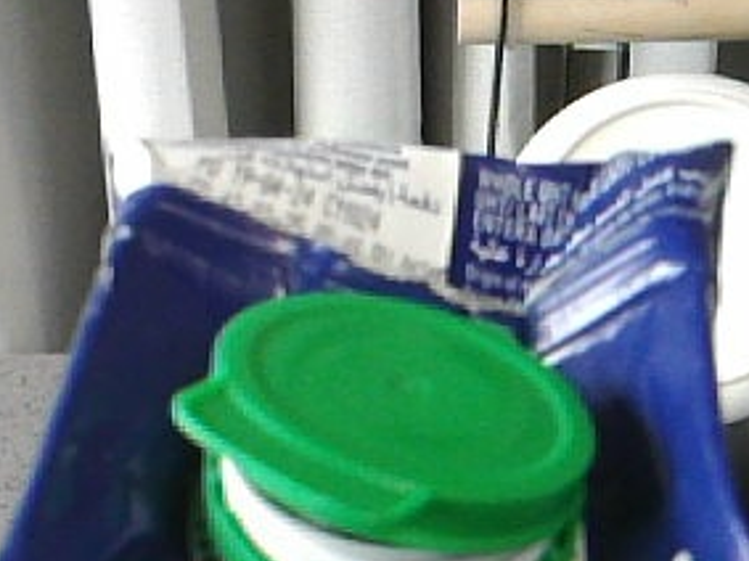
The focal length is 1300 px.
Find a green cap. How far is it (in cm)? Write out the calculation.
Position in the image: (395, 422)
Endpoints: (206, 378), (585, 466)
Apparent span = sqrt((585 - 206)^2 + (466 - 378)^2) = 389 px
True span: about 2.9 cm
Depth = focal length * true span / apparent span = 1300 * 2.9 / 389 = 9.7 cm
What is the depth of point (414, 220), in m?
0.130
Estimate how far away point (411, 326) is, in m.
0.109
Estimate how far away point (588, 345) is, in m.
0.115
